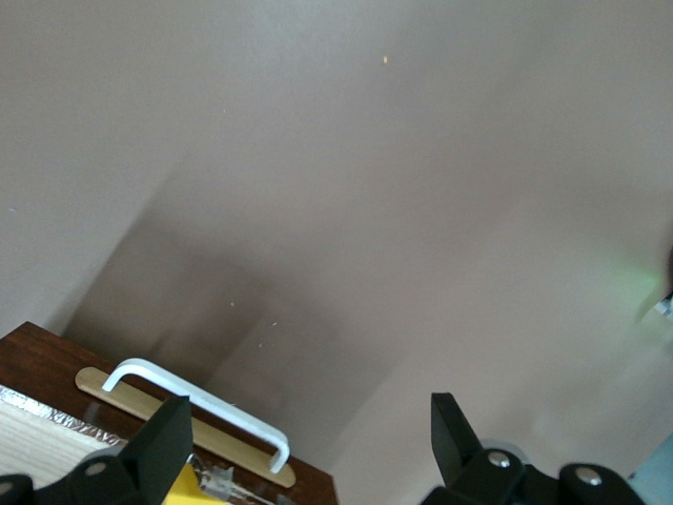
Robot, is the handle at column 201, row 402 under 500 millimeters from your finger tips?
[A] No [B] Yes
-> B
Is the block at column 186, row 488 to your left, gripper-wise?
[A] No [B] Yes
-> B
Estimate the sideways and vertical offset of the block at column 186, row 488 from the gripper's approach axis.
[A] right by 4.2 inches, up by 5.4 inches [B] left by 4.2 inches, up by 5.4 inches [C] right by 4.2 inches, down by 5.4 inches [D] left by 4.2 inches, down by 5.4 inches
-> D
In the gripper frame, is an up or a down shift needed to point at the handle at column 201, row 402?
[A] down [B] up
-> A
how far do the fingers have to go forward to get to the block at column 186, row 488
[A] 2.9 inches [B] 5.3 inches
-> B
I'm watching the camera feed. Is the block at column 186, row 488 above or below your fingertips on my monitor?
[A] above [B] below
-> B
